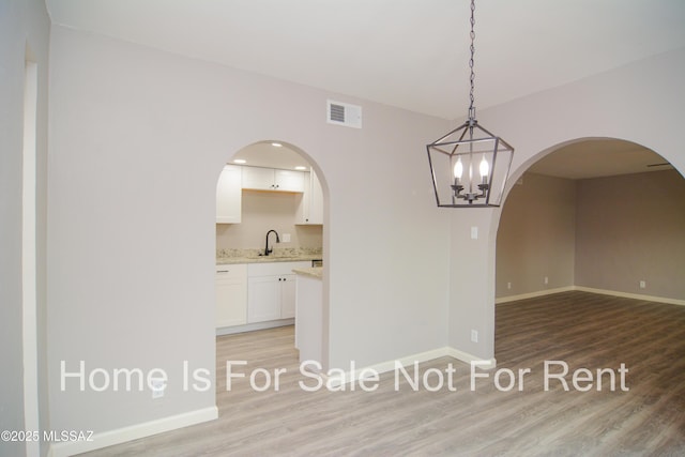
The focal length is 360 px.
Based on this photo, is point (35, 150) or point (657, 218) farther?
point (657, 218)

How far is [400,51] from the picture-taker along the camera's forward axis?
2.49 meters

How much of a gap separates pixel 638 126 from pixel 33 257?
3.86 m

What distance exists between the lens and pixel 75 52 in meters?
2.22

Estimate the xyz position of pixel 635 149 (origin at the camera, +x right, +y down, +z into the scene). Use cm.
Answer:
(434, -117, 528)

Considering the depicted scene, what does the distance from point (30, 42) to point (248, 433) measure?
8.30 ft

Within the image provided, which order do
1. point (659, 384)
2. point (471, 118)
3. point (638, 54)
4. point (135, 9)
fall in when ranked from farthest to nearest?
1. point (659, 384)
2. point (638, 54)
3. point (135, 9)
4. point (471, 118)

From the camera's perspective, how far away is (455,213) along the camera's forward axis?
3.96 m

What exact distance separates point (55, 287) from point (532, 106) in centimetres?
393

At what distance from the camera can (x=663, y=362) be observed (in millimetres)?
3832

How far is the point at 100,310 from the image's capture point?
2.29 metres

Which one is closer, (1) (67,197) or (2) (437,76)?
(1) (67,197)

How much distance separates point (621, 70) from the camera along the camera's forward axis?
2.65 m

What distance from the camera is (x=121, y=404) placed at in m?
2.36

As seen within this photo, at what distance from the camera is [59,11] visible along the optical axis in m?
2.04

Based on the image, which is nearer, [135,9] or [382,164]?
[135,9]

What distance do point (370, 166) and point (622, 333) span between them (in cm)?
439

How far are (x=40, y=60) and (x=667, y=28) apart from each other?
3.59 metres

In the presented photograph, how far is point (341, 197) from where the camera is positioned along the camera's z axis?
10.6ft

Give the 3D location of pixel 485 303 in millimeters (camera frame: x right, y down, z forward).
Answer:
(1455, 763, 3625)

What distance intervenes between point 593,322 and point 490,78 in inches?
179

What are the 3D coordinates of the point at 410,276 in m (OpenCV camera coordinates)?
(0.71, 0.50, 3.72)

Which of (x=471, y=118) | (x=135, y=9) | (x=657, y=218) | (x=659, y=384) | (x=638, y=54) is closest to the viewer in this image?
(x=471, y=118)
